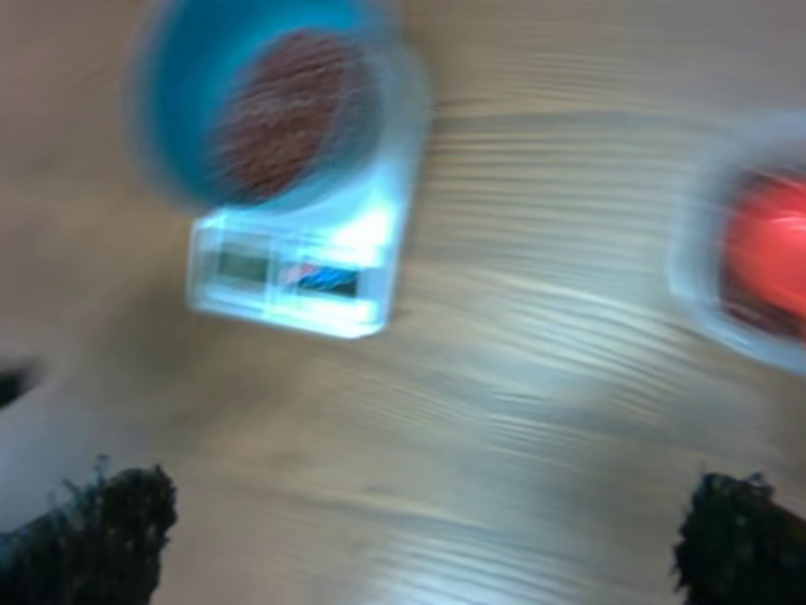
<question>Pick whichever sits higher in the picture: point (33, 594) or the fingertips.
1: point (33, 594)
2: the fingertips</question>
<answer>2</answer>
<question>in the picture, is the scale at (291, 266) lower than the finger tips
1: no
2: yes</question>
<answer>1</answer>
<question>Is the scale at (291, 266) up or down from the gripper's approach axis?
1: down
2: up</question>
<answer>1</answer>
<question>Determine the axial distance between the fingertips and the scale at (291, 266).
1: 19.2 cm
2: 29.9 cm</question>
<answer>2</answer>
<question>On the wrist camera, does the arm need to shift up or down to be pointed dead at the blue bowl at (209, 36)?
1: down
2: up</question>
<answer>2</answer>
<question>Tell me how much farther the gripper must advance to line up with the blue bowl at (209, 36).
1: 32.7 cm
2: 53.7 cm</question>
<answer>1</answer>
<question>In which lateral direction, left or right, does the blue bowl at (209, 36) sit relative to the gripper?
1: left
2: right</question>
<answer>1</answer>
